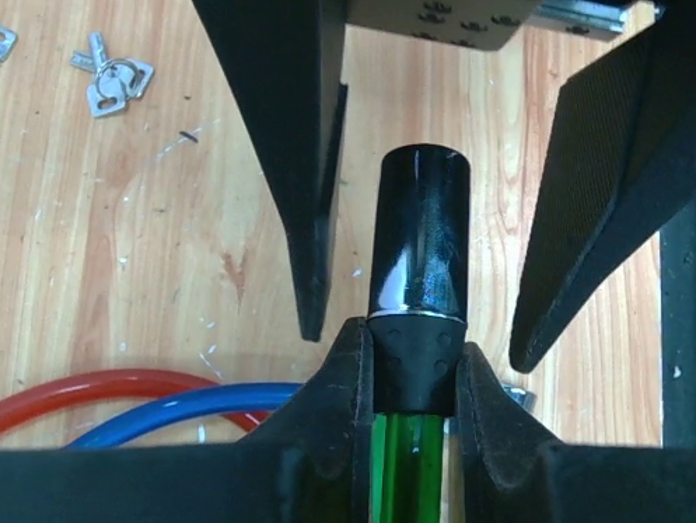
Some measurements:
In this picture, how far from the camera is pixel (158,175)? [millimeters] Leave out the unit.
301
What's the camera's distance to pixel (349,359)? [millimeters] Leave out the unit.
114
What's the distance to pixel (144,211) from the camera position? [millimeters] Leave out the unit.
298
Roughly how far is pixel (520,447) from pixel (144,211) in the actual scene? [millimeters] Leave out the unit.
254
